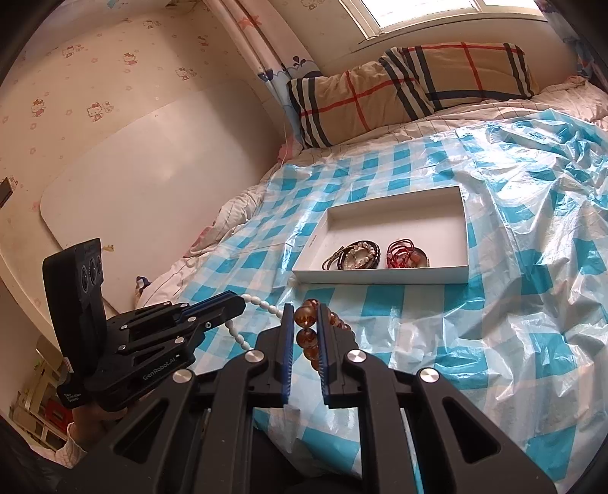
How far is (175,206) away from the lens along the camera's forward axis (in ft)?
2.80

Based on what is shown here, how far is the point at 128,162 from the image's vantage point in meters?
0.68

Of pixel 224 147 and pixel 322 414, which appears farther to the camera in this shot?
pixel 224 147

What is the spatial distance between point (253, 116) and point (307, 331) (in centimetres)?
142.2

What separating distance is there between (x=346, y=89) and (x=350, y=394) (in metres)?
1.12

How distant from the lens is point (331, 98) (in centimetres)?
88.6

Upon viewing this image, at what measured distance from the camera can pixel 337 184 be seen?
732 mm

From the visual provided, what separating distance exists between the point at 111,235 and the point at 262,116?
1093 mm

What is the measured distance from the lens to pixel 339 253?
16.16 inches

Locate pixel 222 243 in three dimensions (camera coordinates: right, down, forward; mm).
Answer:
(-258, -35, 700)

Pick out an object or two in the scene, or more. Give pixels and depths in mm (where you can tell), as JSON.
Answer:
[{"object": "amber bead bracelet", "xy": [306, 327]}, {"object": "white board", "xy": [152, 182], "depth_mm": 772}]

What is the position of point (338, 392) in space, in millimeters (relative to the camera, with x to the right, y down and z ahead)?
(10, 42, 62)

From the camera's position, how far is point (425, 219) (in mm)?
375

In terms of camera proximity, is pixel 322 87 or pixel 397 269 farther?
pixel 322 87

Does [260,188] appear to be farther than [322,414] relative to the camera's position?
Yes

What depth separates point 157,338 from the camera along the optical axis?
0.13m

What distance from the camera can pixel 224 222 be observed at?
801mm

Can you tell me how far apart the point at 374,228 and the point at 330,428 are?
1.166ft
